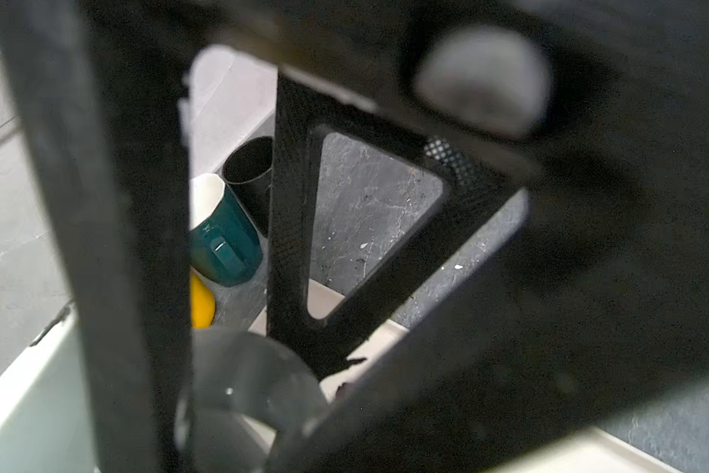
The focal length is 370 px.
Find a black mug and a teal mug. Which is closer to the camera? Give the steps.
Black mug: at (246, 167), depth ≈ 47.8 cm
Teal mug: at (224, 243), depth ≈ 38.9 cm
Compare the depths: 38.9 < 47.8
Answer: teal mug
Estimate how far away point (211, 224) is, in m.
0.374
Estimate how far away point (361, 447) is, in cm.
3.7
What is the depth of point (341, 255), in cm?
42.4
